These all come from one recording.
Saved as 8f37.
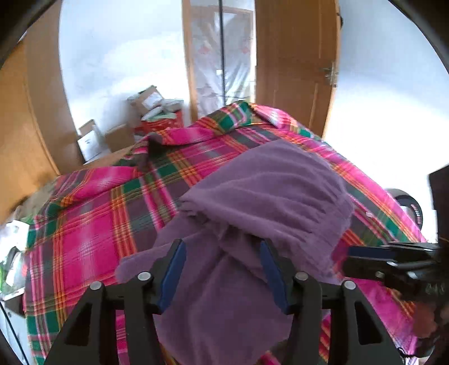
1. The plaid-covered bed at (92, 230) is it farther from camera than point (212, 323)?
Yes
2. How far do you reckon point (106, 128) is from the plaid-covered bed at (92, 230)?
The distance is about 1228 millimetres.
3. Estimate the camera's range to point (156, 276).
Roughly 75 millimetres from the viewpoint.
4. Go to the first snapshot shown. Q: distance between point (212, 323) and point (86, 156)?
roughly 1363 millimetres
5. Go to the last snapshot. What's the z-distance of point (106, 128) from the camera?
Estimated at 1041 millimetres.
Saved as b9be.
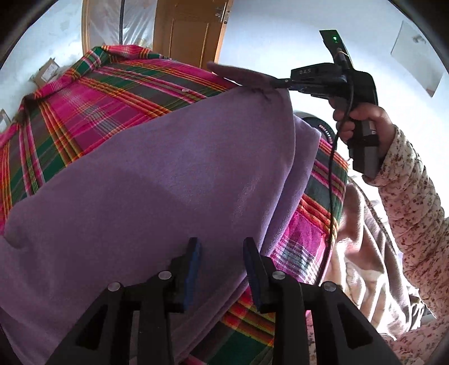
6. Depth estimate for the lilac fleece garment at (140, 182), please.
About 135 millimetres from the camera.
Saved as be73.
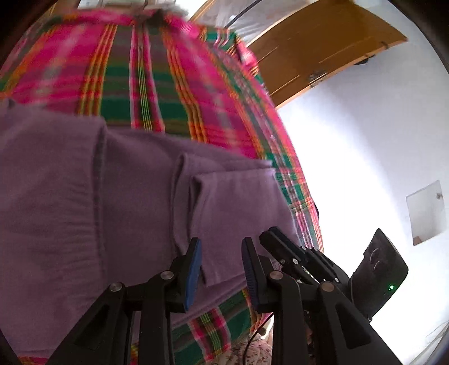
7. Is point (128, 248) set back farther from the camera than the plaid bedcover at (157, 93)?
No
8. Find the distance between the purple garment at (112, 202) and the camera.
Around 121 millimetres.
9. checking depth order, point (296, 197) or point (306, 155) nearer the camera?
It's point (296, 197).
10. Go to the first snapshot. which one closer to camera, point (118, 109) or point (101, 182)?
It looks like point (101, 182) is nearer.
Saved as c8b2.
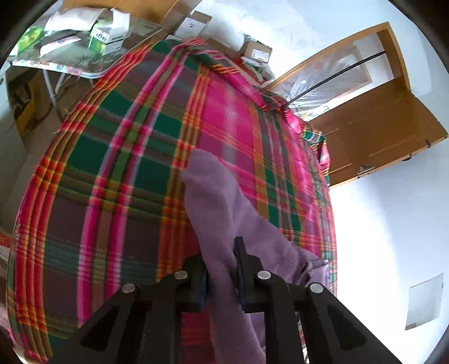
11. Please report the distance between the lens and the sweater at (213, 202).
Roughly 116 millimetres.
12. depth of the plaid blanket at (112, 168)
Roughly 145 millimetres from the viewpoint.
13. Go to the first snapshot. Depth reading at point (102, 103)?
Point (102, 103) sits about 904 millimetres away.
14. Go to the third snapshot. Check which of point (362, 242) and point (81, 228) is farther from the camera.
Point (362, 242) is the farther one.
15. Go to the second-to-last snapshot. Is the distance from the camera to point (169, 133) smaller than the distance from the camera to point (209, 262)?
No
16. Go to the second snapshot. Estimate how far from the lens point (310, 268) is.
Estimated at 141 millimetres.
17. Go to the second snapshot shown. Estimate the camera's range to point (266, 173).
Its depth is about 167 millimetres.
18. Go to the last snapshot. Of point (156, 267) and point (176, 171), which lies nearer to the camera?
Point (156, 267) sits closer.
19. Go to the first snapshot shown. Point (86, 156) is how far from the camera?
That's 956 millimetres.
